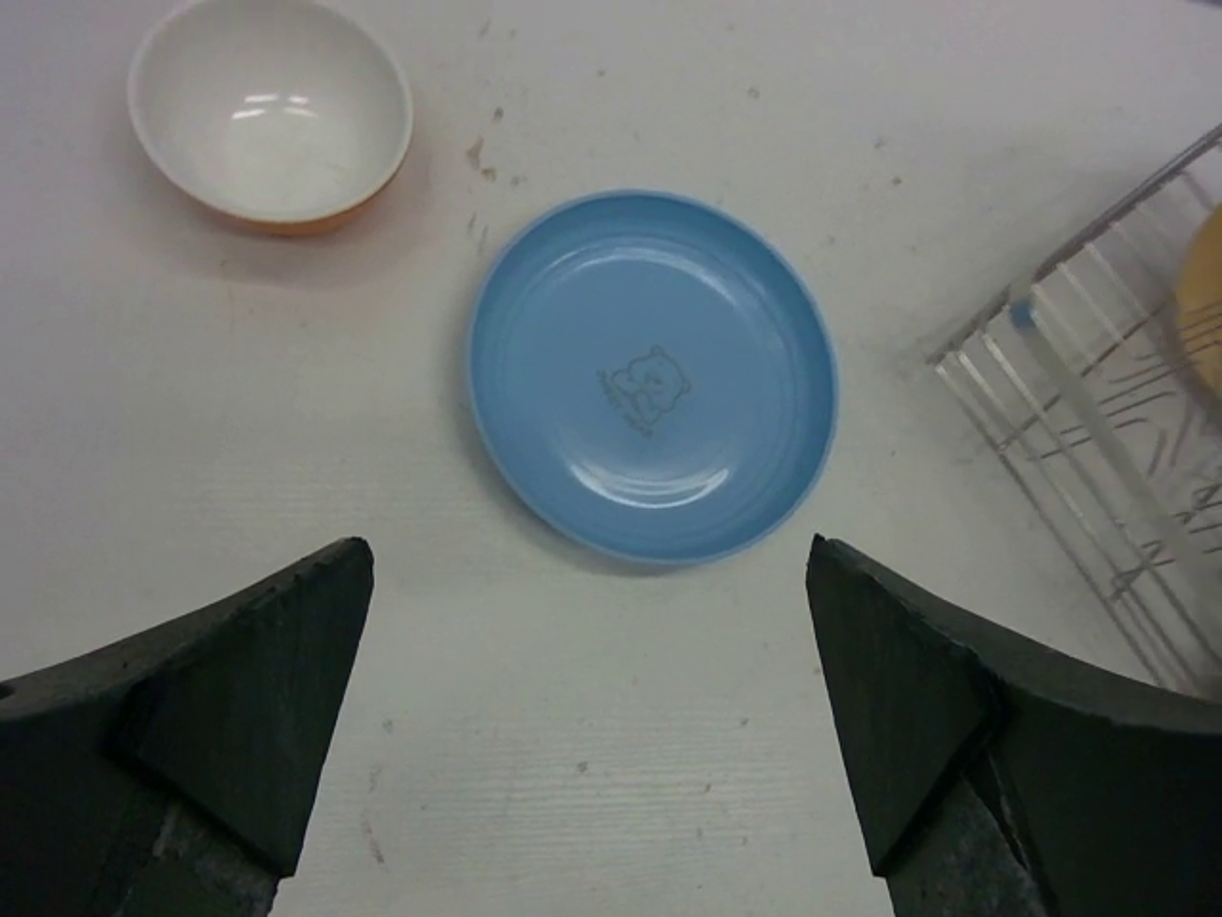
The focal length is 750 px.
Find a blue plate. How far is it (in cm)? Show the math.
Position in the image: (652, 363)
Edge pixels: (652, 193), (652, 560)
Size in the image = 560 - 193 = 367 px
Real size ≈ 19.3 cm
Depth = focal length * real size / size in the image = 750 * 19.3 / 367 = 39.4 cm
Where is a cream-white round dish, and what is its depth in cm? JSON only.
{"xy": [270, 106], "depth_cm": 36.5}
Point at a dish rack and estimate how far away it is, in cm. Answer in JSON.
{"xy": [1072, 447], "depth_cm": 46.9}
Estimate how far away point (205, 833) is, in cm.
9.0
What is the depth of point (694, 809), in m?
0.363
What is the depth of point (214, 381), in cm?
34.5
